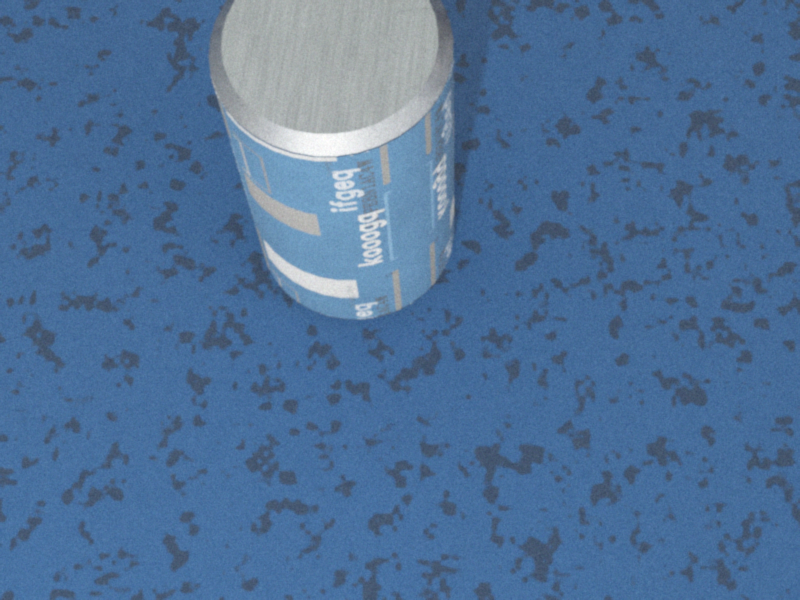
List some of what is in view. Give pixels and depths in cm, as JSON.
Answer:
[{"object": "can", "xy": [343, 144], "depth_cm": 37.0}]

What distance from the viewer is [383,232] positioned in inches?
16.47

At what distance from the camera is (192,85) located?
1.700 ft

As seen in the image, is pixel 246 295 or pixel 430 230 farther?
pixel 246 295

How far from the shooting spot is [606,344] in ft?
1.553

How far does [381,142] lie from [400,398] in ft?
0.401

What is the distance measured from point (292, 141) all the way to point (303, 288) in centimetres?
9.9

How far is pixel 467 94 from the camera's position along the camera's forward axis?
20.18 inches

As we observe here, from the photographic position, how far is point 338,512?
45.5 centimetres

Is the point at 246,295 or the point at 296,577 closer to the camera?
the point at 296,577

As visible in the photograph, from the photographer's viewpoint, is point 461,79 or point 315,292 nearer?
point 315,292

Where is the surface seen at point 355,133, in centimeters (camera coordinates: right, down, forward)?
(-1.2, -4.3, 36.9)

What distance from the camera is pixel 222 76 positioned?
37.8cm

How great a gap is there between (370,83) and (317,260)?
0.253 feet

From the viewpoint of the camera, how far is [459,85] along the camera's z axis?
1.686 feet

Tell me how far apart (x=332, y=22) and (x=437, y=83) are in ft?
0.109

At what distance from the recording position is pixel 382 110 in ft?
1.216

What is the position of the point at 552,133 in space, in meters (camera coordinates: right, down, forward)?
(0.054, -0.059, 0.505)
